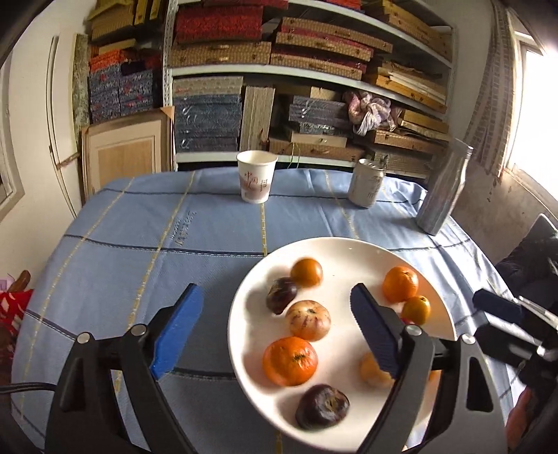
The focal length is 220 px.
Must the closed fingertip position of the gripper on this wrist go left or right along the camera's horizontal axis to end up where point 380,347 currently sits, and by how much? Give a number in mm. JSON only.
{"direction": "right", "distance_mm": 44}

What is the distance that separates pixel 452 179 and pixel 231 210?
0.440 m

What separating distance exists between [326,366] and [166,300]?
0.190 m

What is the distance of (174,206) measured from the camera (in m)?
0.369

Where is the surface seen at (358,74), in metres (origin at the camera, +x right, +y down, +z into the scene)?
(0.477, -0.899, 0.929)

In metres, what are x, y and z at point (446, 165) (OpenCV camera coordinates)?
(0.338, -0.129, 0.311)

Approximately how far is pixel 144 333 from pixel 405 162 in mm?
1578

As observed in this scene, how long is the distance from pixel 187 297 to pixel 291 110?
1.211 m

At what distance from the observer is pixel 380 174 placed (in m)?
0.382

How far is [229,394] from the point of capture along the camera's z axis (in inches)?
5.93

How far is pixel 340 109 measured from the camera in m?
1.101

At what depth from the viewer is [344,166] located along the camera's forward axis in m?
1.286

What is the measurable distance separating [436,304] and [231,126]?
1.219 metres

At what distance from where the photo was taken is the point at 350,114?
1.069 meters

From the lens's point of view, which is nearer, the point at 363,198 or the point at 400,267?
the point at 400,267

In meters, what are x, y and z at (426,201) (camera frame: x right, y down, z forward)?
(0.320, -0.061, 0.373)

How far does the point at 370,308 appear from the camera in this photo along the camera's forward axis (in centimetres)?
8.9

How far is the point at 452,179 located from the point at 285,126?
1.064m

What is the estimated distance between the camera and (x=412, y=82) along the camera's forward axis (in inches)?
36.11

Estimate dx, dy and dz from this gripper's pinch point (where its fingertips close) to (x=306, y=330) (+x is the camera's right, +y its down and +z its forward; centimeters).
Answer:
(2.6, 5.3, 4.2)

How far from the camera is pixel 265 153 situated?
39.3cm

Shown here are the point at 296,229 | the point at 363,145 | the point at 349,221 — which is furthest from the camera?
the point at 363,145

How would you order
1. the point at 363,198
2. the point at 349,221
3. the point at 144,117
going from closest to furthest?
1. the point at 349,221
2. the point at 363,198
3. the point at 144,117

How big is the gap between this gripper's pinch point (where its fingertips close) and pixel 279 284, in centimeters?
8.0

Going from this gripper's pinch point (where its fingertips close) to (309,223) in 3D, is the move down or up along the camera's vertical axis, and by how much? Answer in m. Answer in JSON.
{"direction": "up", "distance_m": 0.047}

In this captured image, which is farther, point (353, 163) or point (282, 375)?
point (353, 163)
